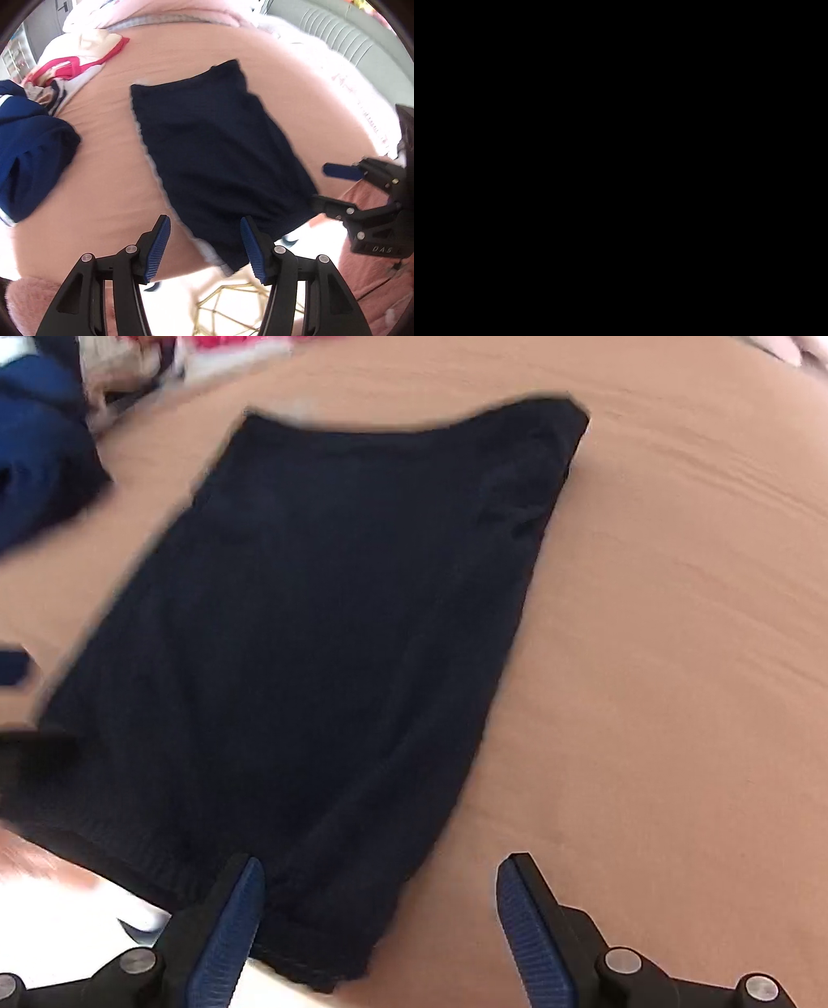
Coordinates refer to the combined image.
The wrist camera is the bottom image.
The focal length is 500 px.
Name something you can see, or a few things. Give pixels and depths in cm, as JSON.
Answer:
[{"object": "garment", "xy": [320, 624], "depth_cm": 20.2}]

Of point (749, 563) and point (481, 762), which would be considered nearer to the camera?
point (481, 762)

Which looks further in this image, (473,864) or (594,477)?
(594,477)

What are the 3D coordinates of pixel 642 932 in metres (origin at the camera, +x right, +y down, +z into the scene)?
(0.078, 0.083, 0.137)

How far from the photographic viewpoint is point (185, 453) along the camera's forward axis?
13.04 inches

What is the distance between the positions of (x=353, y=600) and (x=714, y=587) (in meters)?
0.181

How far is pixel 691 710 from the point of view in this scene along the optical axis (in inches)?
7.21

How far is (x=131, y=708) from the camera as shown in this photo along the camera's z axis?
0.190m

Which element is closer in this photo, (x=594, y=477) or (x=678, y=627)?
(x=678, y=627)

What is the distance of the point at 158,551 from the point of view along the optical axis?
0.829 ft

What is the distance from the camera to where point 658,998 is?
0.220ft

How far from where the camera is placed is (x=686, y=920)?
0.450 feet

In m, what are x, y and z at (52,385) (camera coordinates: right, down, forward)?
(-0.304, -0.264, 0.297)

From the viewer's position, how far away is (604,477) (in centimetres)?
27.6

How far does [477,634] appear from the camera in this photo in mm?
194

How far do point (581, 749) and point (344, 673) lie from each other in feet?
0.308

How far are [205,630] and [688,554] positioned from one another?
247mm

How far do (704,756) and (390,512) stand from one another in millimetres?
181
